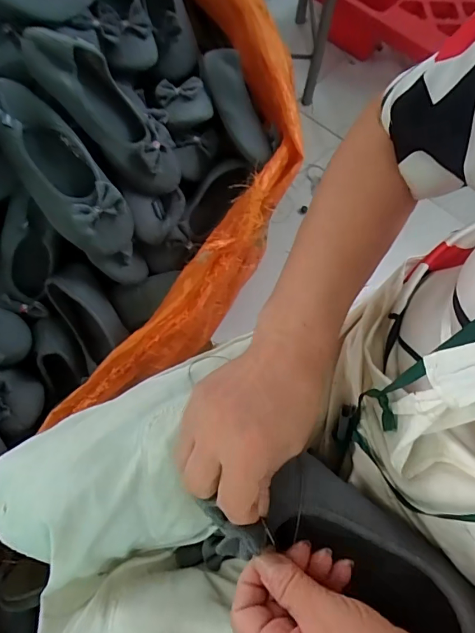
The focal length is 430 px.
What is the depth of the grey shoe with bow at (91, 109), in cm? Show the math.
Edges: (30, 27), (177, 188)
True span ≈ 29.7 cm
Span in the image = √((177 − 30)² + (188 − 27)²) = 218 px
Distance = focal length × true span / span in the image = 430 × 29.7 / 218 = 58.6 cm
